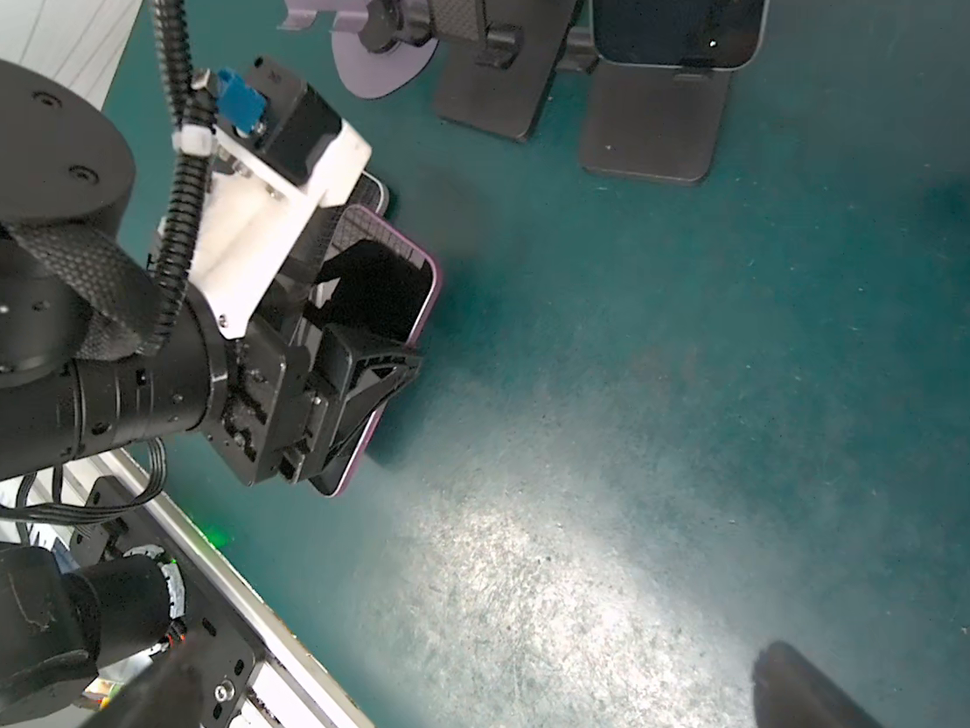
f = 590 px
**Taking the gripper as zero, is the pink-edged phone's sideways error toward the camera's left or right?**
left

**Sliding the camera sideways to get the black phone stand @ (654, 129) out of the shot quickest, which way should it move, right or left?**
left

